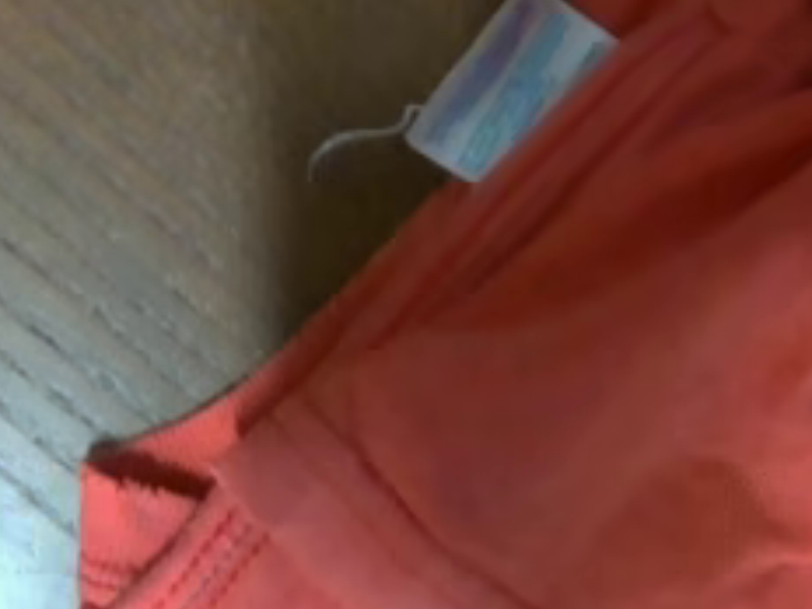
Input: hey, in this photo is the small white label on the left or right side of the orange-red T-shirt seen at column 789, row 449?
Output: left
Input: Does the small white label have a width larger than 3 centimeters? Reply YES or NO.
Output: NO
Input: For moving the small white label to the orange-red T-shirt seen at column 789, row 449, state the direction in the image: up or down.
Output: down
